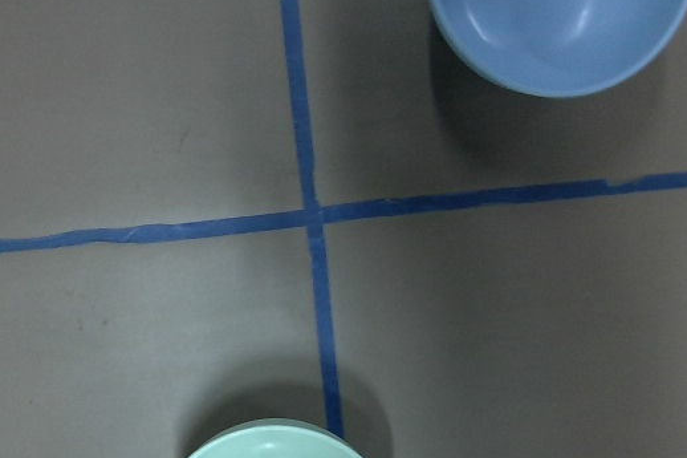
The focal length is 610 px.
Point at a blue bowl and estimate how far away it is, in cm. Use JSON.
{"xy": [540, 37], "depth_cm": 34.0}
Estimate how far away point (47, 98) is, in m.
0.346
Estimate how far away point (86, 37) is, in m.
0.342
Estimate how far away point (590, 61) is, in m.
0.323
